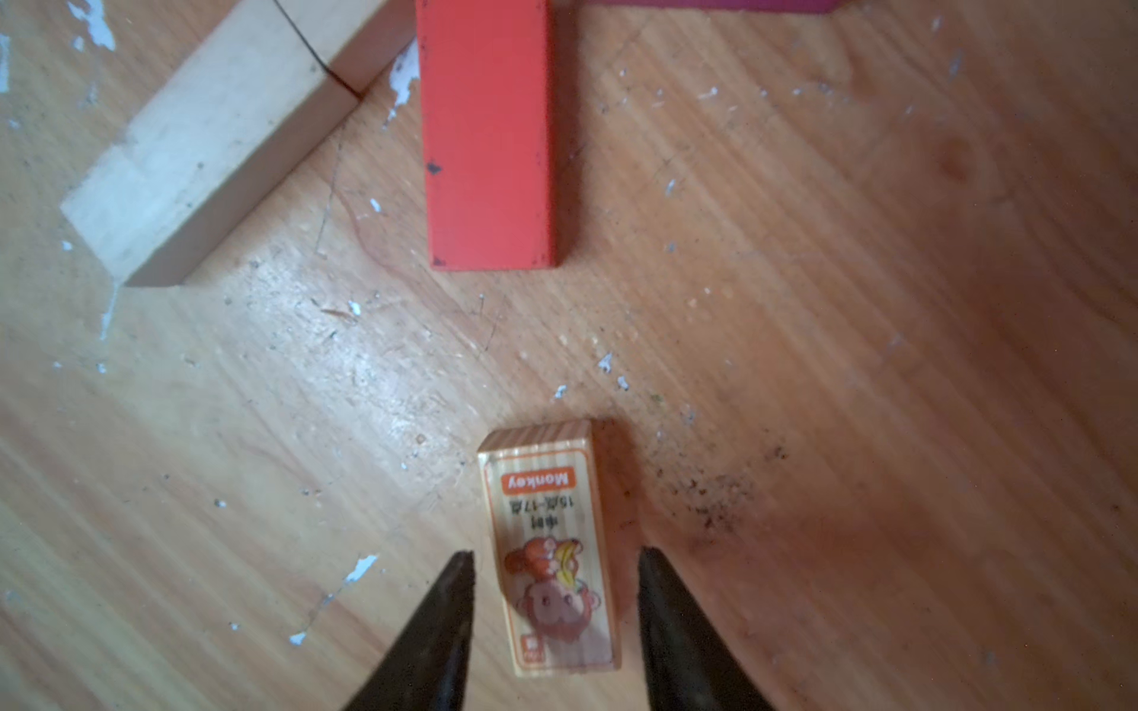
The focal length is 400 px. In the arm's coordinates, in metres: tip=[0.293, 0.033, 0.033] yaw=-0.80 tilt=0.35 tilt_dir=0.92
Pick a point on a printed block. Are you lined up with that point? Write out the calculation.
Printed block: pixel (551, 540)
Where the gripper would land: (562, 558)
Gap right in the picture ≈ -0.003 m
Gap up in the picture ≈ 0.004 m
Picture right, in the arm's axes = (cos(yaw), sin(yaw)) = (cos(-0.80), sin(-0.80)) = (0.697, -0.717)
Picture up, in the arm's axes = (-sin(yaw), cos(yaw)) = (0.717, 0.697)
Move = gap right · picture right + gap up · picture up = -0.003 · (0.697, -0.717) + 0.004 · (0.717, 0.697) = (0.001, 0.005) m
Goal = tip + move = (0.293, 0.033) + (0.001, 0.005) = (0.294, 0.038) m
Length of the move = √(0.001² + 0.005²) = 0.005 m
Lined up (within 0.02 m)? 0.005 < 0.02, so yes
